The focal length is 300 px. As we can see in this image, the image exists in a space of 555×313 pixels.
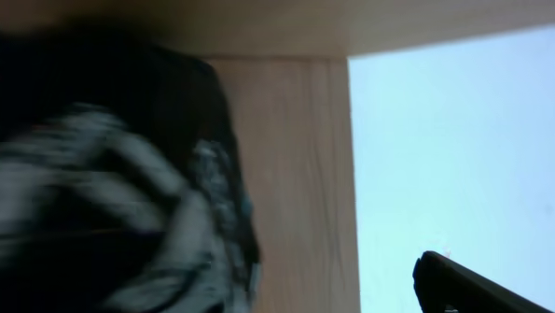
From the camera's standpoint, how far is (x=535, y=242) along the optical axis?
17.64 inches

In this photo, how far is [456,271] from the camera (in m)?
0.078

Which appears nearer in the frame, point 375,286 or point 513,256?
point 513,256

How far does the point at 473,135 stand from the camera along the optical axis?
1.530 ft

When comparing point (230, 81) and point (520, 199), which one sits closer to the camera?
point (230, 81)

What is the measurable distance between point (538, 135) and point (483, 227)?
0.159m

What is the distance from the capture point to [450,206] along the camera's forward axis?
509mm

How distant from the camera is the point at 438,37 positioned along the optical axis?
1.291 ft

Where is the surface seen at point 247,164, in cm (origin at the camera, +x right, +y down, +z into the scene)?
(-3.6, 1.0, 35.7)

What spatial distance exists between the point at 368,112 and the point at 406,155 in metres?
0.101

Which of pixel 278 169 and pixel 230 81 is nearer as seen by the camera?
pixel 230 81

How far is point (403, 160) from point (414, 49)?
0.603 ft

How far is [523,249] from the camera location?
0.459 metres

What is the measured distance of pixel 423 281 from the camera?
0.301ft

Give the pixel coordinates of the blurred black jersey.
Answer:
[112, 198]

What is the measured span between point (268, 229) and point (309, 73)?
23.3cm

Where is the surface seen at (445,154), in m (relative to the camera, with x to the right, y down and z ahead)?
(0.273, -0.003, 0.495)

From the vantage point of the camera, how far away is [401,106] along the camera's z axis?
0.521 meters
